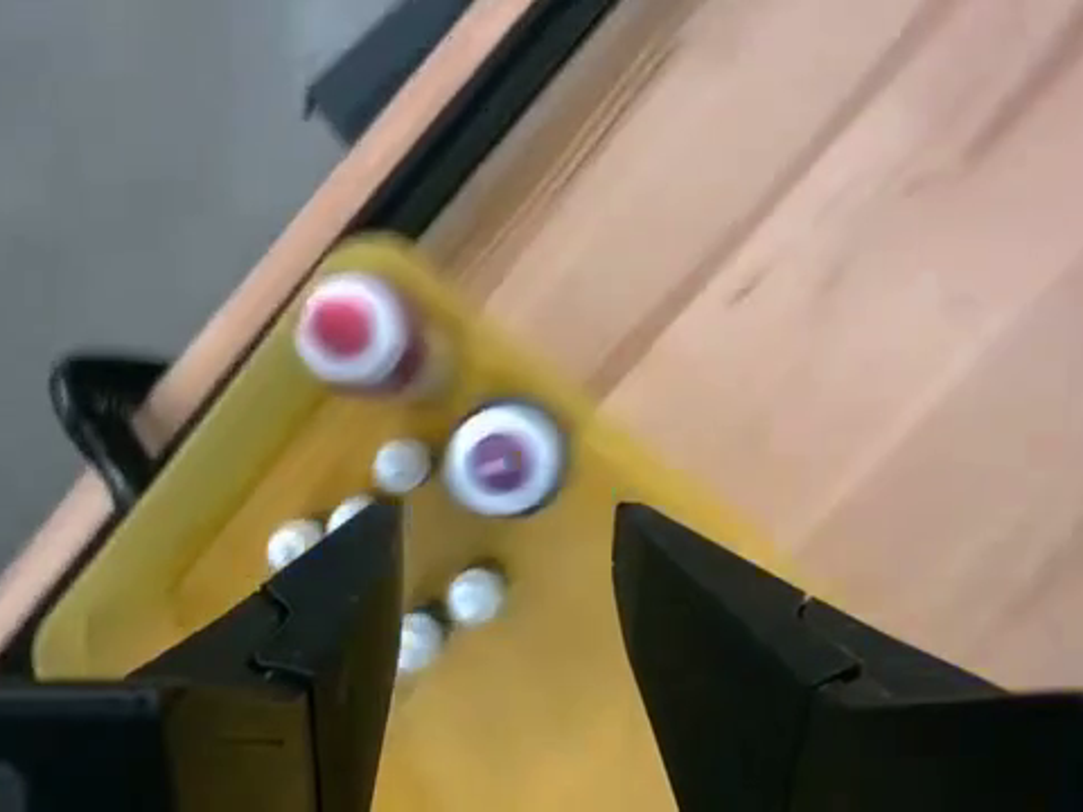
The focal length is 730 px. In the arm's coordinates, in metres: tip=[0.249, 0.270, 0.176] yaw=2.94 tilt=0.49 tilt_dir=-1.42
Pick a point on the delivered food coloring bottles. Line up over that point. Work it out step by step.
Delivered food coloring bottles: pixel (407, 461)
Going straight down, the gripper lands at: (566, 511)
Gap right in the picture ≈ -0.053 m
Gap up in the picture ≈ 0.018 m
Picture right, in the arm's axes = (cos(yaw), sin(yaw)) = (cos(2.94), sin(2.94)) = (-0.980, 0.200)
Picture up, in the arm's axes = (-sin(yaw), cos(yaw)) = (-0.200, -0.980)
Move = gap right × picture right + gap up × picture up = -0.053 × (-0.980, 0.200) + 0.018 × (-0.200, -0.980) = (0.048, -0.028) m
Target = tip + move = (0.249, 0.270) + (0.048, -0.028) = (0.297, 0.242) m
Distance to move = √(0.048² + (-0.028)²) = 0.056 m
Lined up before moving (within 0.02 m)? 0.056 ≥ 0.02, so no
